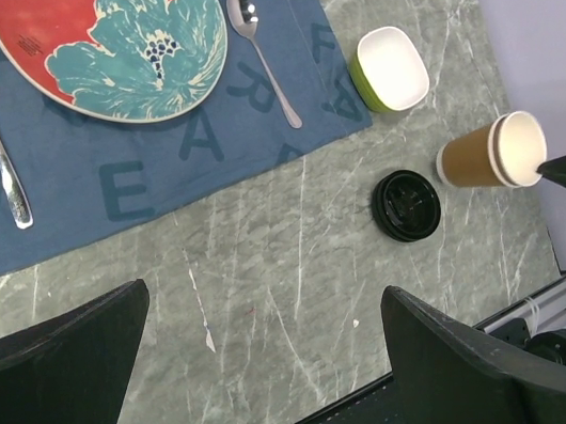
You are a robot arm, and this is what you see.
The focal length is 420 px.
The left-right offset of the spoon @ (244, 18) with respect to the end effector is 40 mm to the left.
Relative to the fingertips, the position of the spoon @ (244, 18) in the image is higher.
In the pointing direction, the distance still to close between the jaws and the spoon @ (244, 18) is 413 mm.
